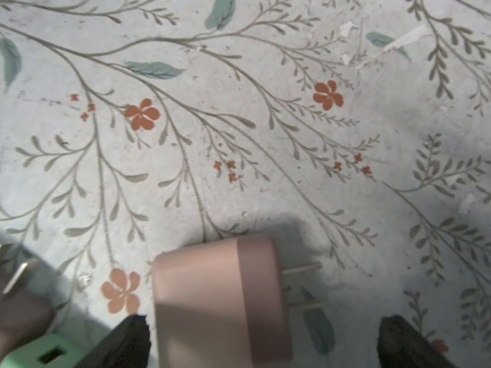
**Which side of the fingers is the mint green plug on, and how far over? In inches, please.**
3.4 in to the left.

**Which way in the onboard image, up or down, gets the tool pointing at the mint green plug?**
Down.

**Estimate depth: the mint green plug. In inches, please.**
4.1 in.

